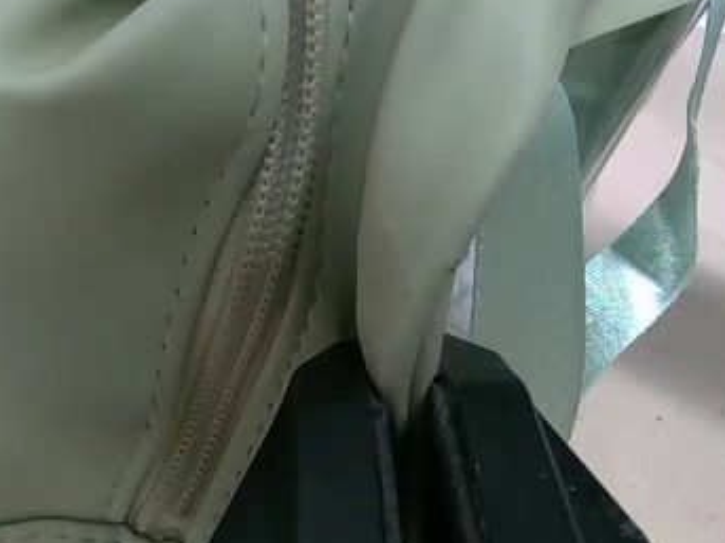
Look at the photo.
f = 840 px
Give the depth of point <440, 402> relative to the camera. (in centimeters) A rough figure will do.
7 centimeters
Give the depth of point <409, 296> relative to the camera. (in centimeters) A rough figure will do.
8 centimeters
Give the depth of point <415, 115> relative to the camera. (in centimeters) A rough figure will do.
8 centimeters
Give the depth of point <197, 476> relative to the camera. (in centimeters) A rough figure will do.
10 centimeters
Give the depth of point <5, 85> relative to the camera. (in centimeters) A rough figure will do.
8 centimeters
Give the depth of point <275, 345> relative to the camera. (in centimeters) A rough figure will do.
9 centimeters
